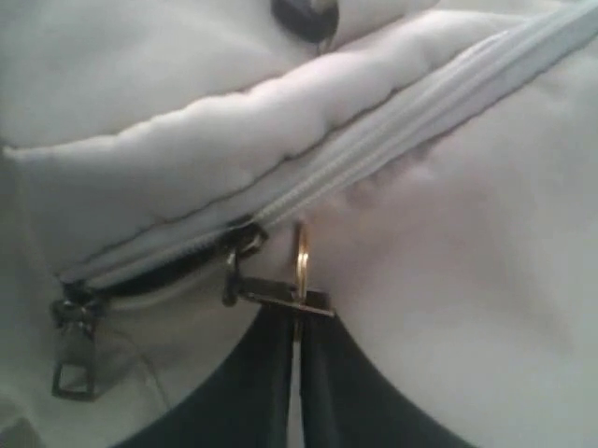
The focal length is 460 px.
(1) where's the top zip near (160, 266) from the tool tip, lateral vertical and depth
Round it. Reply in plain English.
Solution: Roughly 0.04 meters to the left, 0.01 meters up and 0.02 meters forward.
